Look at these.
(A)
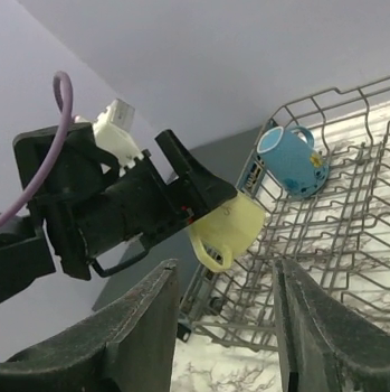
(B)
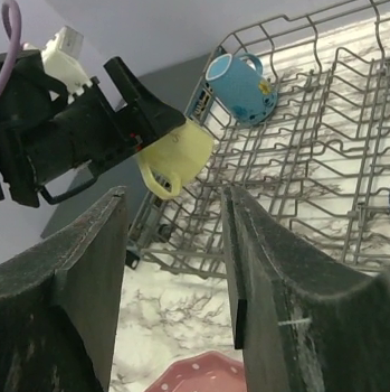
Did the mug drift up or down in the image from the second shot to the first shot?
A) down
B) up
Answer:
A) down
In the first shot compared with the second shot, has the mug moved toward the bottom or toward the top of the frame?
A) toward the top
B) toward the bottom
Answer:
B) toward the bottom
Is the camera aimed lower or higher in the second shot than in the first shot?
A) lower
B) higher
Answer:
A) lower
